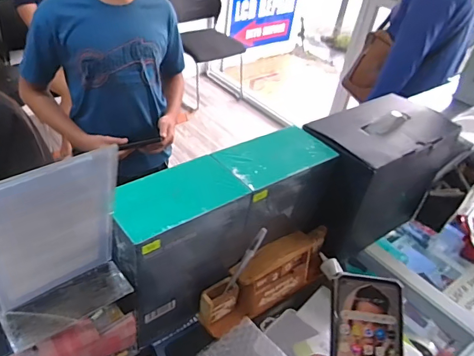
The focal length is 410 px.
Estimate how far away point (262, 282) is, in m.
0.569
